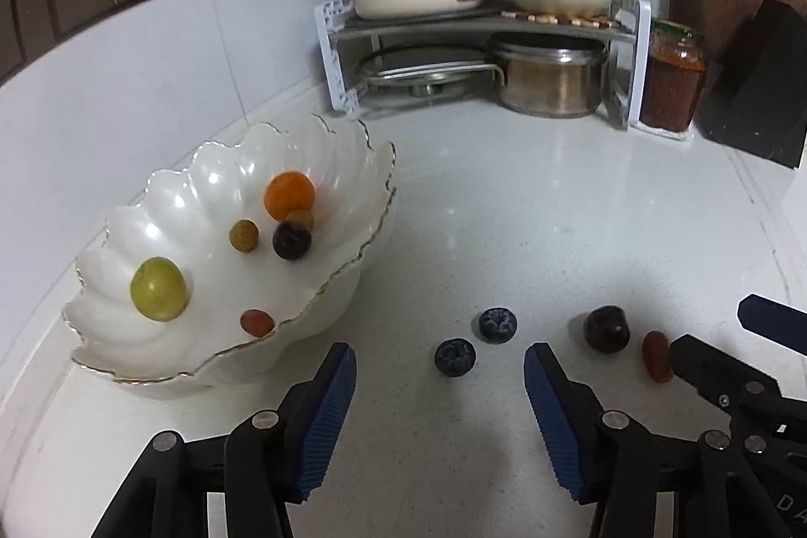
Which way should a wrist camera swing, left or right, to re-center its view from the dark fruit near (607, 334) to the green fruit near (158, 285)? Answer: left
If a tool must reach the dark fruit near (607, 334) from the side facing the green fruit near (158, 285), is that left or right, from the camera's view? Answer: left
